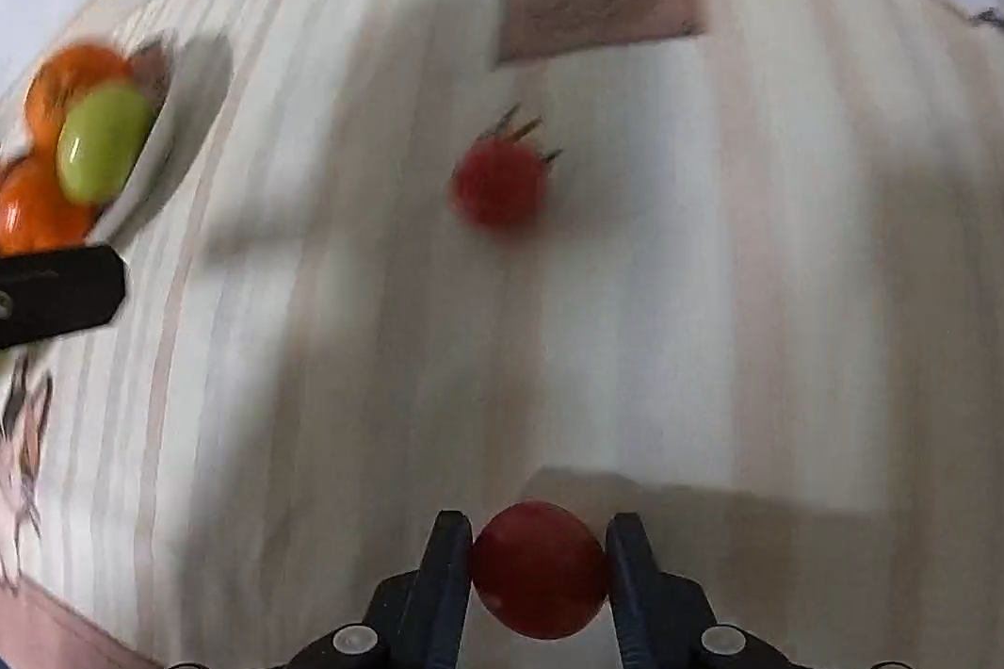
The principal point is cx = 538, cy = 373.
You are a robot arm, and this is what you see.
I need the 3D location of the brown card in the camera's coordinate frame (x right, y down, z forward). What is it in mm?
(22, -132, 174)

